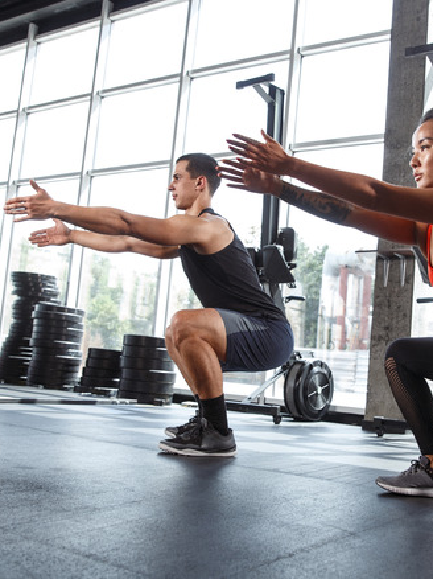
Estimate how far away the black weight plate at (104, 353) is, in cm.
676.2
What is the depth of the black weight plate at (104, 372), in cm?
673.4
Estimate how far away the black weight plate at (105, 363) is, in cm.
674.2
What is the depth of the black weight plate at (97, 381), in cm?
671.9
